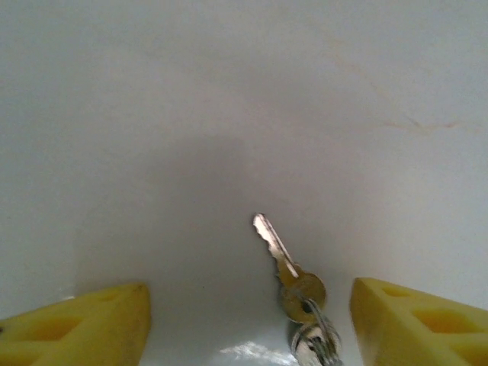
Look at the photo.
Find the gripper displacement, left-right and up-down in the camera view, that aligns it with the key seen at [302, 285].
0.017 metres right, 0.002 metres up.
